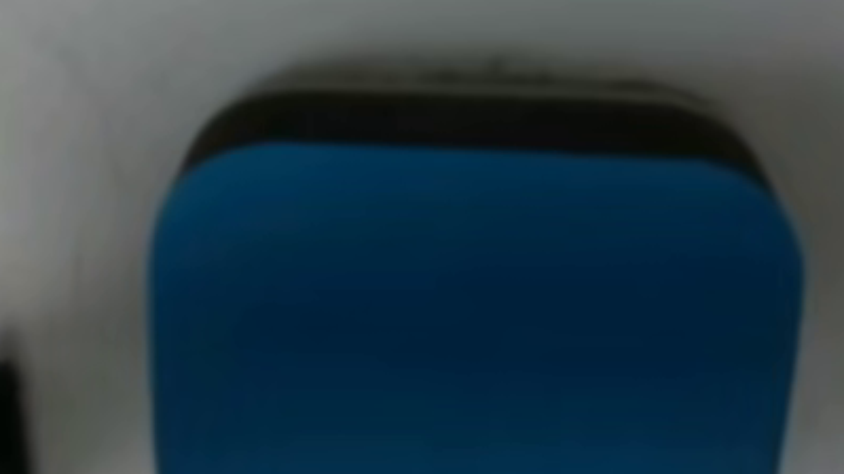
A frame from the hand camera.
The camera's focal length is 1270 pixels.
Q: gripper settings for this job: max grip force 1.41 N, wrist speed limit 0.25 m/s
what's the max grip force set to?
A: the max grip force is set to 1.41 N.
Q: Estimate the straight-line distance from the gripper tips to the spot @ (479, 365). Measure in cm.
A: About 2.2 centimetres.
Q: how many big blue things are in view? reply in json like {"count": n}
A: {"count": 1}
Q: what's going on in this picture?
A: it's a blurry close-up of a blue object with rounded corners and a dark band along its top edge, against a plain greyish surface.
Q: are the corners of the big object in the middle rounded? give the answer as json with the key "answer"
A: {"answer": "yes"}
